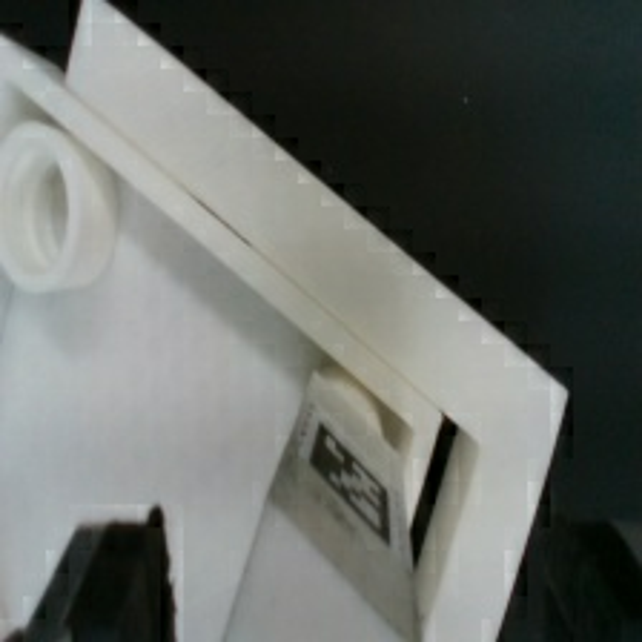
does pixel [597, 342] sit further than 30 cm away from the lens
no
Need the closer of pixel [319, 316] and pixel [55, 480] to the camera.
pixel [319, 316]
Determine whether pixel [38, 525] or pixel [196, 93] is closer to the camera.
pixel [196, 93]
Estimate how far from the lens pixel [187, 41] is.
17.4 cm
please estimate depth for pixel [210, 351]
17.5 cm
